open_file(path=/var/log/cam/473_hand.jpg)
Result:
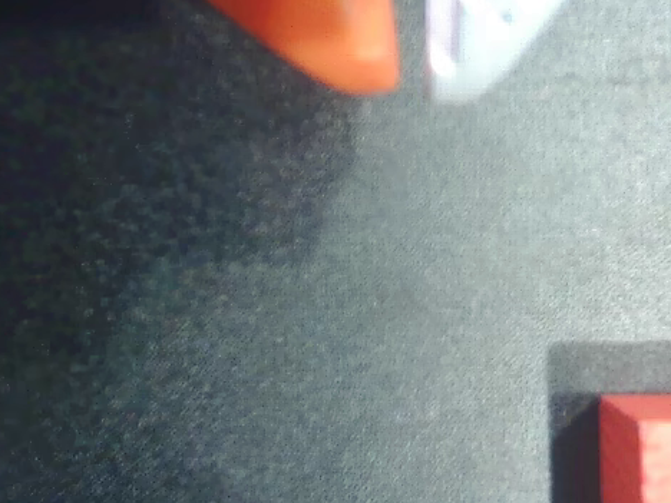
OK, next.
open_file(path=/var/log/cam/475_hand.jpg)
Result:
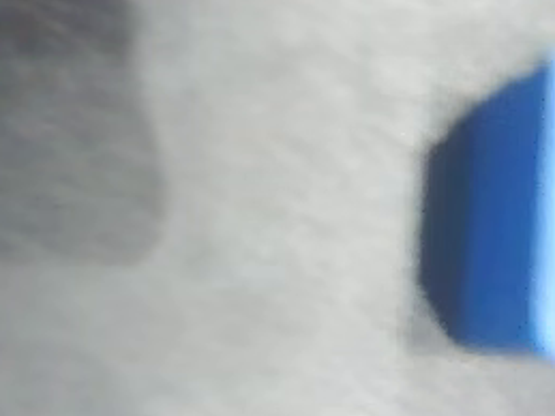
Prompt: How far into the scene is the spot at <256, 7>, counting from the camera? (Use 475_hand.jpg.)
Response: 13.6 centimeters.

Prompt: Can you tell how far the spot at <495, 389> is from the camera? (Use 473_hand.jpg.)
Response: 13.5 centimeters.

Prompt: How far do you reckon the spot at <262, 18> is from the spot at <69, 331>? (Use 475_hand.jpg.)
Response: 3.5 centimeters.

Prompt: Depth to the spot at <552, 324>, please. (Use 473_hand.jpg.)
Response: 13.5 centimeters.

